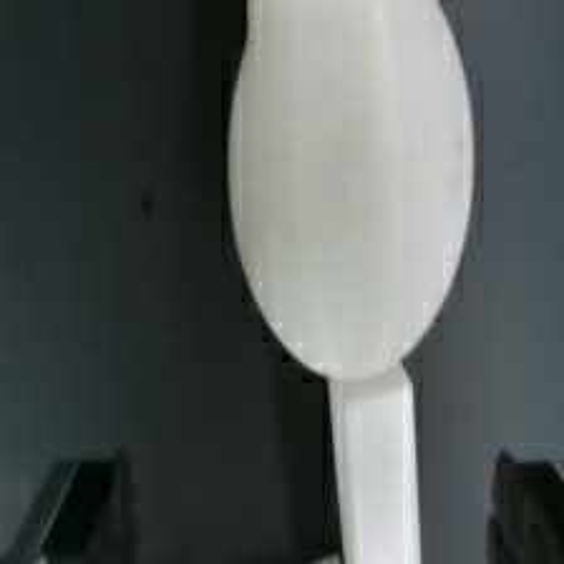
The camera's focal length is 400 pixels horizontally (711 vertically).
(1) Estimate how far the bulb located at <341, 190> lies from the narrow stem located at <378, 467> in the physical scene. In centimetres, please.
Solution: 5.5
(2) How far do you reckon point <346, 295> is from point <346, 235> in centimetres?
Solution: 0.8
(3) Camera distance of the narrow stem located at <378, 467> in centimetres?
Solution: 11.9
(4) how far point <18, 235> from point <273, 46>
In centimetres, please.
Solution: 9.4
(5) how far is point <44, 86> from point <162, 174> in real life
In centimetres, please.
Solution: 3.7
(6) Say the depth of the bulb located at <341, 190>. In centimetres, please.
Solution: 8.8
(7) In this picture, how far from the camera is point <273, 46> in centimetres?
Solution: 8.5
